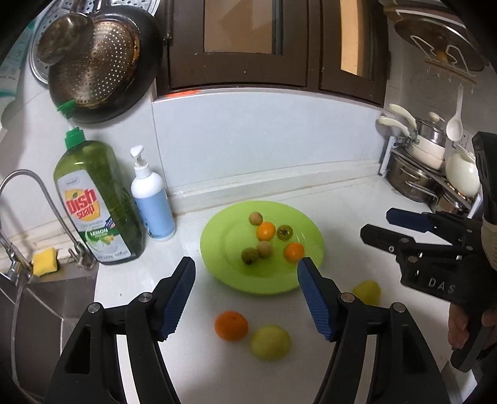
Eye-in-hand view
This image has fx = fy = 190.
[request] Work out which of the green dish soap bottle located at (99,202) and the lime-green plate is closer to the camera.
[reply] The green dish soap bottle
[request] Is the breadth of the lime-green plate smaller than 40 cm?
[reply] Yep
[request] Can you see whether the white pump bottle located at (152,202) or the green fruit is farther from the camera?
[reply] The green fruit
